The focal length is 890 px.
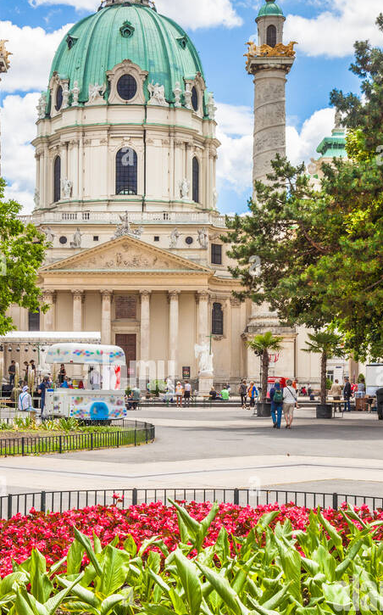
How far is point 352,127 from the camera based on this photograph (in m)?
36.5

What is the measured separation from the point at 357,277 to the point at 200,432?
800cm

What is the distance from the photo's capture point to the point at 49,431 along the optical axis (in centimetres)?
2439

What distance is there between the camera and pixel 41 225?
3045 inches

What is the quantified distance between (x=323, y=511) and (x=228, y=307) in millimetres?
69011

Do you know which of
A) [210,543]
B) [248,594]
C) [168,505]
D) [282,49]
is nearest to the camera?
[248,594]

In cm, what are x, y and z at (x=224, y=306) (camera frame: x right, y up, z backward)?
(291, 2, -7874)

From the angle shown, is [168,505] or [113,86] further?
[113,86]

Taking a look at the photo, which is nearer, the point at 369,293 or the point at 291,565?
the point at 291,565

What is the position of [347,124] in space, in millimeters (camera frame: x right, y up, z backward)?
(6017, 7010, -36047)

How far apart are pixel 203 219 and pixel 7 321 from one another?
43.9m

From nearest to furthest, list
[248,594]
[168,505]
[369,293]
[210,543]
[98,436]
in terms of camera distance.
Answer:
[248,594]
[210,543]
[168,505]
[98,436]
[369,293]

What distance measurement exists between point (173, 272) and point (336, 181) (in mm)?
41774

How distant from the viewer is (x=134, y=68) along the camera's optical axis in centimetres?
8132

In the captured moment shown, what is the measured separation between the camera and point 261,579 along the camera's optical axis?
583cm

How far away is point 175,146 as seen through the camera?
81577 mm

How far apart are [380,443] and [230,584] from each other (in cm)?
2084

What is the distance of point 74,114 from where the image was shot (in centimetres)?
8102

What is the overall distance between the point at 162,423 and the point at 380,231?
35.9ft

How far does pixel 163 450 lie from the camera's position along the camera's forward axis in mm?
21797

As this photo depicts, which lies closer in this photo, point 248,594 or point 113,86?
point 248,594

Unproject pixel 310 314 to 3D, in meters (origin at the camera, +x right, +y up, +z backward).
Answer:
(4.67, -0.31, -35.55)

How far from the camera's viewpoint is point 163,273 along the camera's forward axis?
7302 centimetres
